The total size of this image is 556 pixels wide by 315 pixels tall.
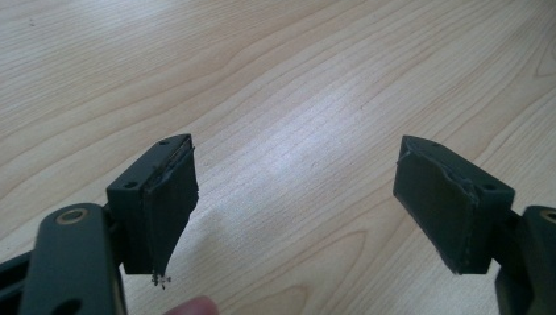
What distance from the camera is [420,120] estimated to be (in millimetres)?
173

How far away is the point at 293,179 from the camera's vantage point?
14.7cm

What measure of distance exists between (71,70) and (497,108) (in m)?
0.260

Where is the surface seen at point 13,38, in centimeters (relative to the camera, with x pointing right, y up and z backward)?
(-15.0, 6.7, -16.1)

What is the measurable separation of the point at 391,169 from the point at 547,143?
0.360ft

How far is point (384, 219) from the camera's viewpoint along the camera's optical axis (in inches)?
5.68

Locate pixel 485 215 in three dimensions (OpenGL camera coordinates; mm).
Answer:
(52, -14, -71)

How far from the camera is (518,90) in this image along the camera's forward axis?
7.64 inches

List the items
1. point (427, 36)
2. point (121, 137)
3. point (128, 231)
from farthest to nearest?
point (427, 36), point (121, 137), point (128, 231)

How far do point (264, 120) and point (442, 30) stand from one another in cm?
15.6

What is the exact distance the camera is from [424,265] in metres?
0.137

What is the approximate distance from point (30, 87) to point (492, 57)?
0.293 m

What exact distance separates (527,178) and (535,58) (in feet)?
0.349

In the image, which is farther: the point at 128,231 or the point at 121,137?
the point at 121,137

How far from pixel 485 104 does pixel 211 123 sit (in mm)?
175

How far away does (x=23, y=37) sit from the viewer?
162 millimetres

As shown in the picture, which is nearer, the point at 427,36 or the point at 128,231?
the point at 128,231

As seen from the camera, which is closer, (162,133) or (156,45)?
(162,133)

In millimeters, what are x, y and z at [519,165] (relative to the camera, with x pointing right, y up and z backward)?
(143, -5, -168)

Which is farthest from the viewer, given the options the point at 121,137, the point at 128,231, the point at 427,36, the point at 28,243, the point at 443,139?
the point at 427,36

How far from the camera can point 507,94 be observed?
0.191 metres

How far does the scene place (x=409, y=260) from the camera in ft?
0.451

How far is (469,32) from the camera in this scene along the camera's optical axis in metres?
0.213
